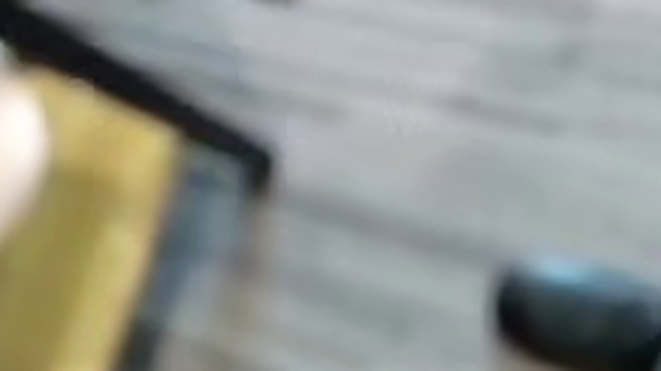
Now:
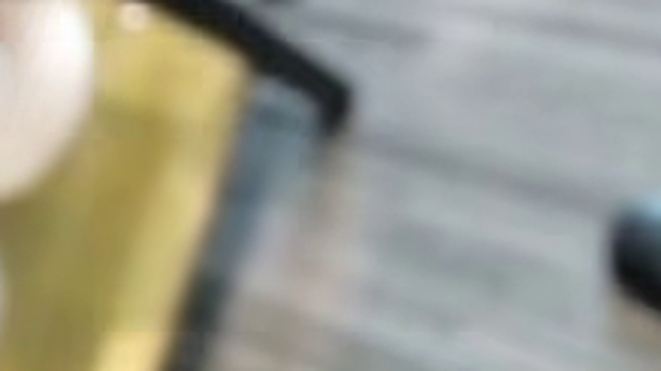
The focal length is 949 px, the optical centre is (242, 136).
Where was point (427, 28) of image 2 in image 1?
[342, 104]
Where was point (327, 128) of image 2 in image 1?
[253, 190]
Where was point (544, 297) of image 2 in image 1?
[439, 341]
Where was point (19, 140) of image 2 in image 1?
out of view
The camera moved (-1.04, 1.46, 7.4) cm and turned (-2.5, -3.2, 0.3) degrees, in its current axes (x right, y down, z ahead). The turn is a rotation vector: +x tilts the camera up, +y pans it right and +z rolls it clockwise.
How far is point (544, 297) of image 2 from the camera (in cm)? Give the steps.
Same point in image 1: (439, 341)
Lens distortion: small
With the camera's turn undone = (439, 341) rotated by (2.5, 3.2, -0.3) degrees = (494, 299)
Disparity in x = 494 − 544 = -50 px
Pixels from centre = 494 − 242 = 252 px
Depth = (focal length × move right − pixels from centre × move ahead) ÷ disparity = (949 × (-1.04) − 252 × 7.4) ÷ (-50) = (-986.96 − 1864.8) ÷ (-50) = -2851.76 ÷ (-50) = 57.0 cm
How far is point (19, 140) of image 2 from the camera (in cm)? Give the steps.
Same point in image 1: out of view, so can't triangulate
Estimated depth ≈ 34.2 cm
